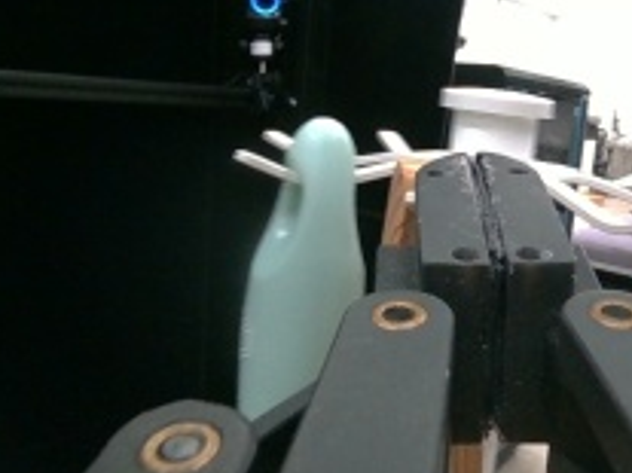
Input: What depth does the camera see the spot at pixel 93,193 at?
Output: about 48.1 inches
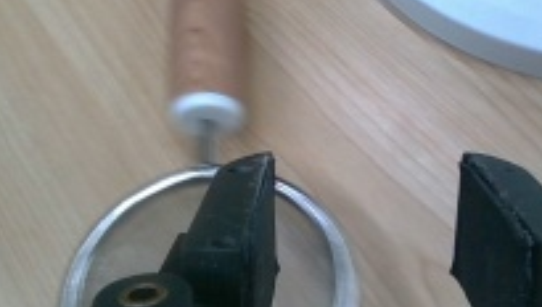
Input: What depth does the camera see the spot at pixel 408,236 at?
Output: about 6.2 inches
